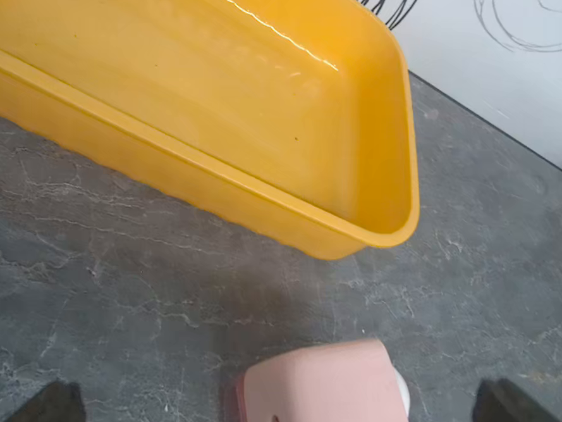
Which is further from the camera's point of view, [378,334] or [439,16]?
[439,16]

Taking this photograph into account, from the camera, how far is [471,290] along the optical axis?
0.417 metres

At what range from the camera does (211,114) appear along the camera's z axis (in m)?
0.332

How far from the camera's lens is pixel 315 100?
15.94 inches

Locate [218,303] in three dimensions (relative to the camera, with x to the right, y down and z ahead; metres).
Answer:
(-0.040, 0.053, 0.277)

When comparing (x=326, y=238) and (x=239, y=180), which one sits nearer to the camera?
(x=239, y=180)

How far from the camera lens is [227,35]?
14.79 inches

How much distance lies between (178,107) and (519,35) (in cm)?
47.4

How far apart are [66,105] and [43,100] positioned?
0.062 feet

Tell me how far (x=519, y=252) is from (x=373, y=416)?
36.4cm

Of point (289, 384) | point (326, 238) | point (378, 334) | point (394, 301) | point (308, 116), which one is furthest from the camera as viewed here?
point (308, 116)

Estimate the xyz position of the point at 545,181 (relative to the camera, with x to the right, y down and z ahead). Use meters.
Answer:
(0.380, -0.042, 0.613)

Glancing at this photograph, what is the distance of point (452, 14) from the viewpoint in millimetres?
527

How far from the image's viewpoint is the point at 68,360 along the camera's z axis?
0.734 feet

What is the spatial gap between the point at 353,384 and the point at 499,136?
505mm

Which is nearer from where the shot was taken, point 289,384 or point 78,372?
point 289,384

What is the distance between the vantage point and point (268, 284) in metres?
0.303

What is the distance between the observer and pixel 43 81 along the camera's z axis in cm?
19.6

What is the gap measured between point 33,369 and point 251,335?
0.122 metres

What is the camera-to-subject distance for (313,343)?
0.304 meters

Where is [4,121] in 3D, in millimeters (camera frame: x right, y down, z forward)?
(-168, -51, 250)

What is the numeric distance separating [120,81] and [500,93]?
546 millimetres

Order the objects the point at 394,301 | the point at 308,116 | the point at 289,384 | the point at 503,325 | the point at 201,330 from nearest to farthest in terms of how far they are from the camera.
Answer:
the point at 289,384
the point at 201,330
the point at 394,301
the point at 308,116
the point at 503,325
